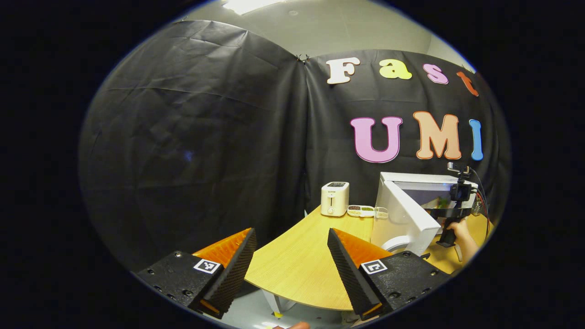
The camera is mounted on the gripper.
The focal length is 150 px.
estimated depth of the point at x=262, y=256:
33 cm
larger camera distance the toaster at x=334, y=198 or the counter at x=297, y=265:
The toaster
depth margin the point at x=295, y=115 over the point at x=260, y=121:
24 cm
